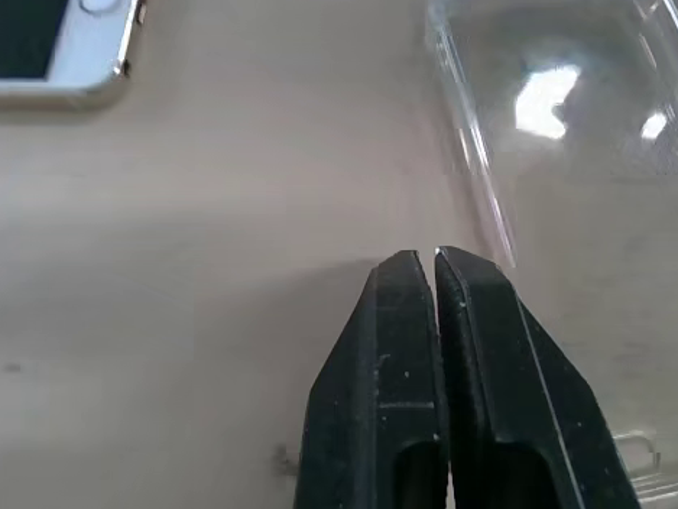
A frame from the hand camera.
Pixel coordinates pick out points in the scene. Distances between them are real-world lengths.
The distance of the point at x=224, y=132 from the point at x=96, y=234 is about 3.5 centimeters.
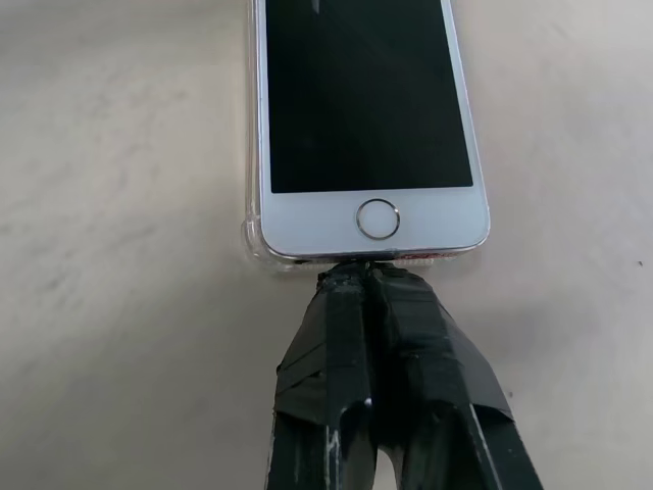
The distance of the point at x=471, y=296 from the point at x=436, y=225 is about 2.2 centimeters.
